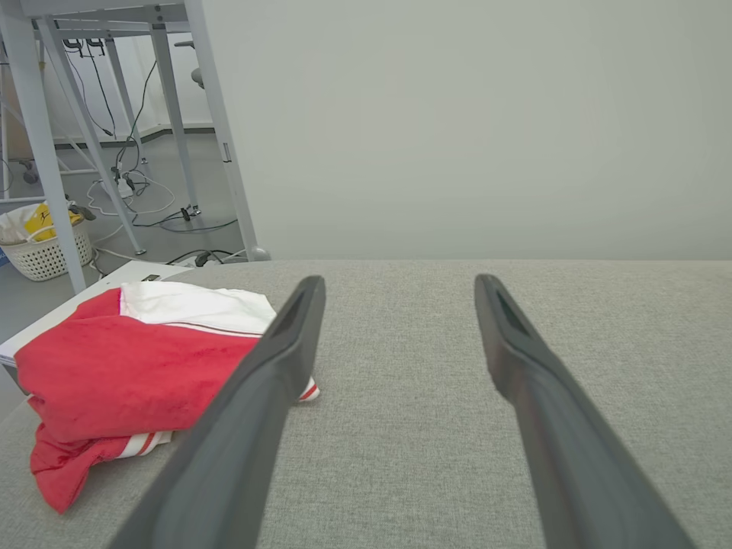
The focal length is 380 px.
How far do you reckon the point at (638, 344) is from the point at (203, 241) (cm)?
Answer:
139.3 cm or so.
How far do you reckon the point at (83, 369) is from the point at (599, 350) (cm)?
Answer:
38.8 cm or so.
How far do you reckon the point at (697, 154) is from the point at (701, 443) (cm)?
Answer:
54.0 cm or so.
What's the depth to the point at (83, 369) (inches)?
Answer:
Close to 9.7 in.
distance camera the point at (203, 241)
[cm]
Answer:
The depth is 140.7 cm.
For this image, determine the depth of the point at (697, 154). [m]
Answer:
It's 0.552 m away.
